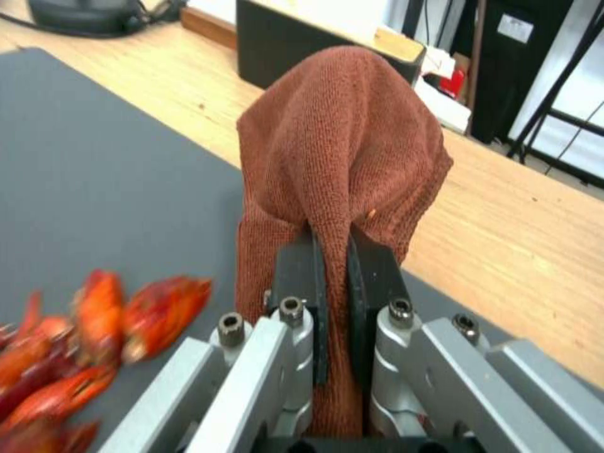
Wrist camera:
Where in the image can you see a rust-brown towel?

(340, 151)

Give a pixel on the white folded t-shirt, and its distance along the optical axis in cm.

There isn't a white folded t-shirt in this view.

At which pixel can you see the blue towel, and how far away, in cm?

This image doesn't seem to have a blue towel in it.

